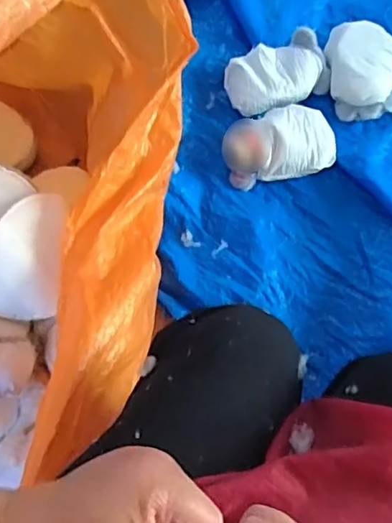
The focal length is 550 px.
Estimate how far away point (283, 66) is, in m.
0.937
